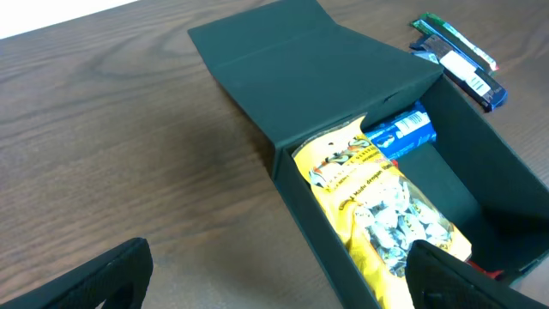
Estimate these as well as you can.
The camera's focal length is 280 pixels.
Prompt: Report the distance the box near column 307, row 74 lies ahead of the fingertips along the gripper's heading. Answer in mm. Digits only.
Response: 255

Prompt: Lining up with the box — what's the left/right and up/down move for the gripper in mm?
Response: right 35, up 15

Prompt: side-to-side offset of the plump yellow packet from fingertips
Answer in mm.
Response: right 88

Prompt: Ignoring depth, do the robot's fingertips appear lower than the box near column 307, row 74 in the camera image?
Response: yes

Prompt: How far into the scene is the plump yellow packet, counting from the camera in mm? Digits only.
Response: 231

